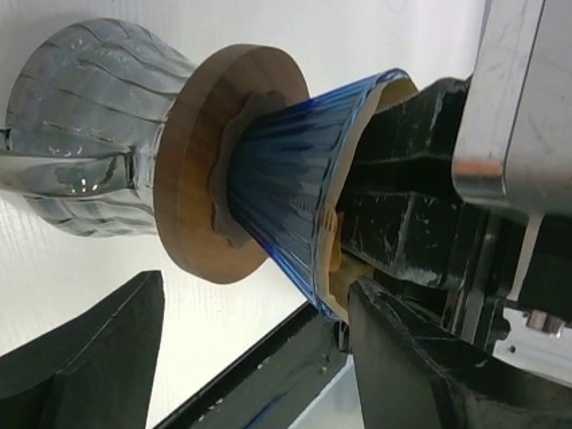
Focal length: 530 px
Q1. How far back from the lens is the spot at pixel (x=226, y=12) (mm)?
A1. About 329 mm.

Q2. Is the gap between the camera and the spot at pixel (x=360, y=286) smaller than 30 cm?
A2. Yes.

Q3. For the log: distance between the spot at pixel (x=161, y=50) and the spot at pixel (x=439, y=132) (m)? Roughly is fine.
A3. About 0.16 m.

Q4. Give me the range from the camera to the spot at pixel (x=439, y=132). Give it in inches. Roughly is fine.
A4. About 5 in.

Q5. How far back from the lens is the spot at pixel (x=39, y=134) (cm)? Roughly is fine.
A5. About 21 cm.

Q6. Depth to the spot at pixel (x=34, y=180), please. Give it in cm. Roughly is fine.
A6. About 18 cm.

